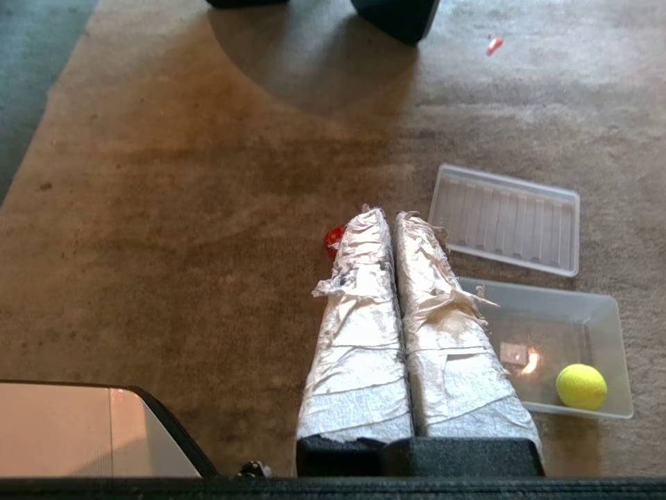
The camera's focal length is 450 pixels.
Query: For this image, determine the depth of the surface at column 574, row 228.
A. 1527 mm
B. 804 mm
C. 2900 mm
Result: B. 804 mm
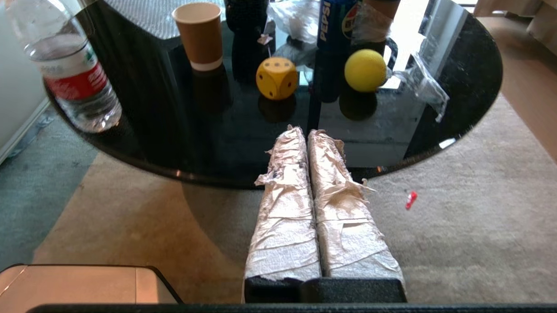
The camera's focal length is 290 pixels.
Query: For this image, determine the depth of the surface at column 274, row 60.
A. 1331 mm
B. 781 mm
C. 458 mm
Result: C. 458 mm
